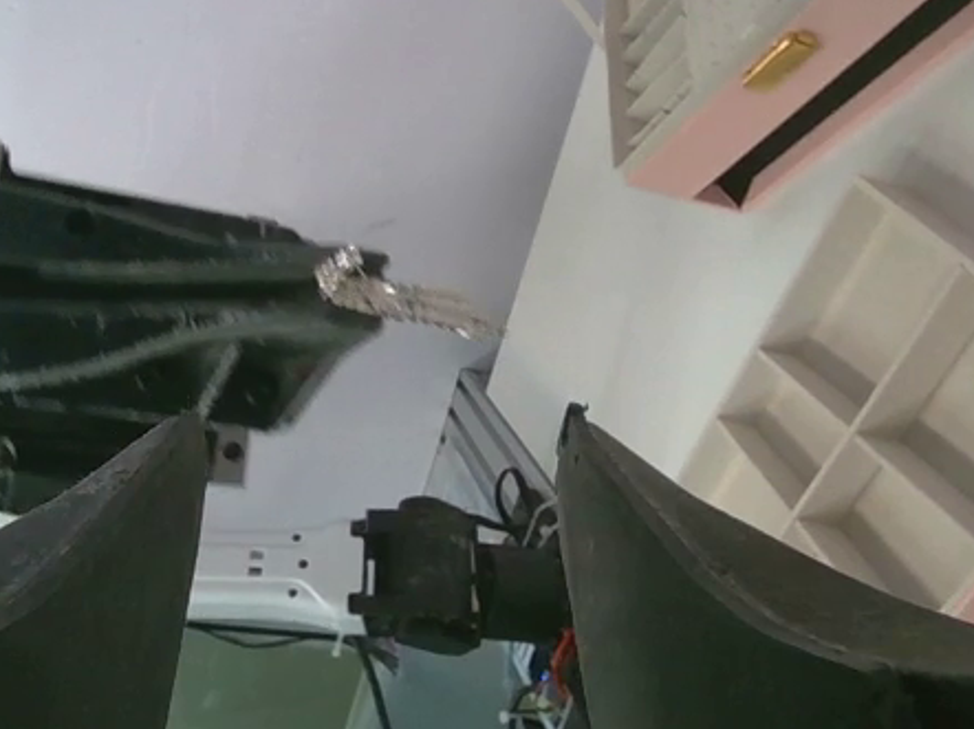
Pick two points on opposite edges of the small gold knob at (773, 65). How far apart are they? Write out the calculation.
Physical size ≈ 3.6 cm
Endpoints: (747, 88), (813, 33)
Size in pixels = √((813 - 747)² + (88 - 33)²) = 86 px
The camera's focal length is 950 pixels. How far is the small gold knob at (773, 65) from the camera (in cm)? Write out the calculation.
Depth = focal length × physical size / size in pixels = 950 × 3.6 / 86 = 39.8 cm
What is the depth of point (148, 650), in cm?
11.1
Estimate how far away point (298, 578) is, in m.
0.58
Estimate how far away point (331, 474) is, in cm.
93.3
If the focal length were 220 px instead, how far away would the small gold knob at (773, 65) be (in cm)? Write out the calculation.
Depth = focal length × physical size / size in pixels = 220 × 3.6 / 86 = 9.2 cm
